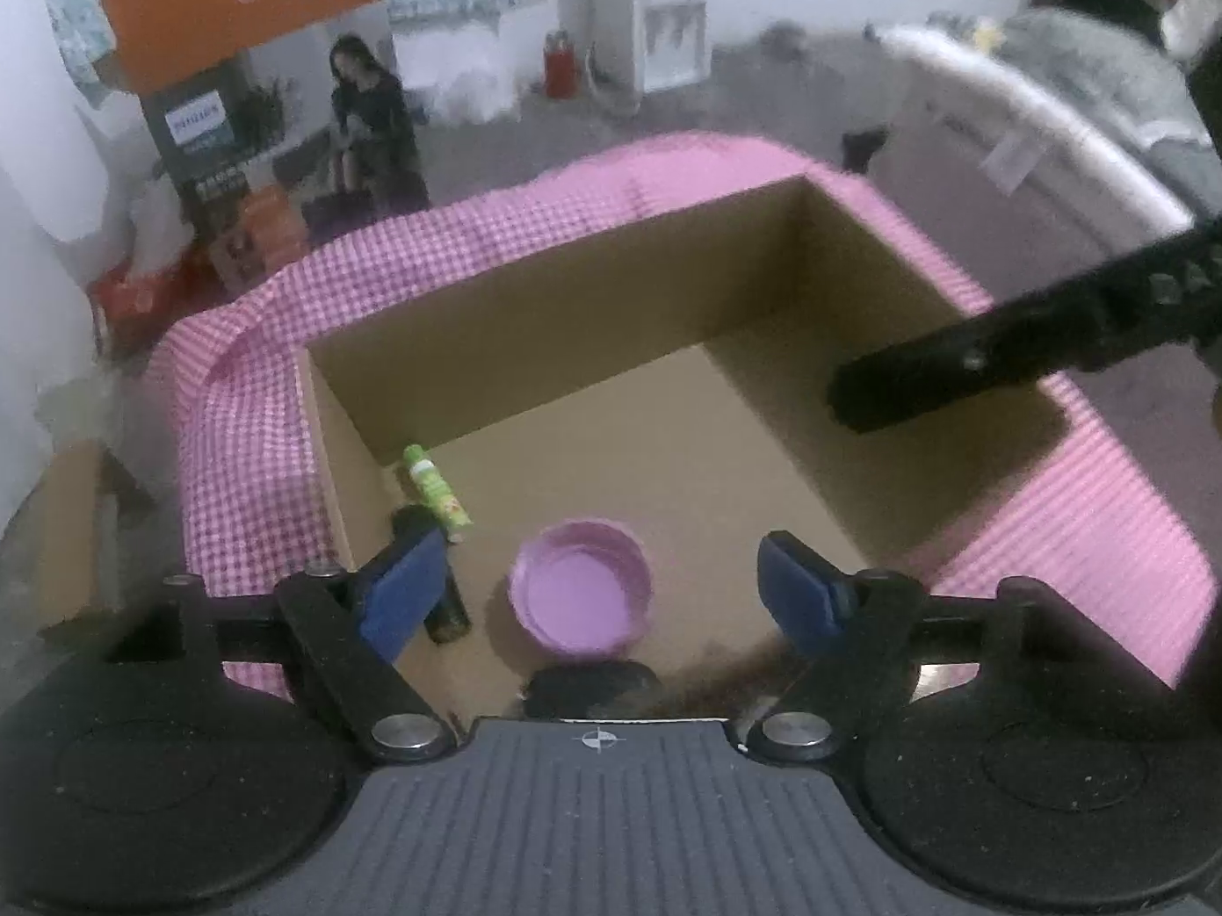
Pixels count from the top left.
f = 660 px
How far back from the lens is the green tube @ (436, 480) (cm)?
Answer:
Roughly 36.2cm.
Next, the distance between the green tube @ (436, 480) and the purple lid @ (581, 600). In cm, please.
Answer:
Best guess: 10.8cm.
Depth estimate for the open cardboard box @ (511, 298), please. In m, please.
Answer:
I'd estimate 0.348m.
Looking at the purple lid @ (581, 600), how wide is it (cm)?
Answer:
Looks like 7.2cm.
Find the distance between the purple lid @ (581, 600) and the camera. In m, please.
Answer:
It's roughly 0.319m from the lens.
